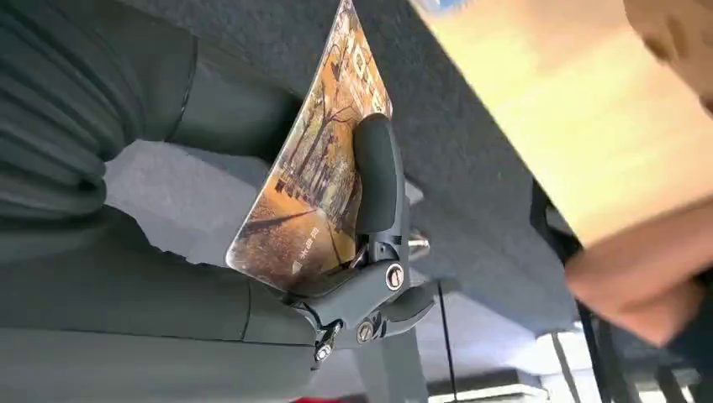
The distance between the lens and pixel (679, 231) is 0.459 meters.
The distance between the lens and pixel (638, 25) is 0.249 meters.
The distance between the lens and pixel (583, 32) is 0.269 meters.
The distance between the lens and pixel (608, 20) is 0.262 meters.
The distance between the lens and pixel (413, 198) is 1.565 meters.
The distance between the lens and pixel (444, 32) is 0.267 meters.
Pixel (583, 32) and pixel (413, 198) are 1.303 meters apart.
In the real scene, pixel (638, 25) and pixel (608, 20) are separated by 0.020 meters, point to point.
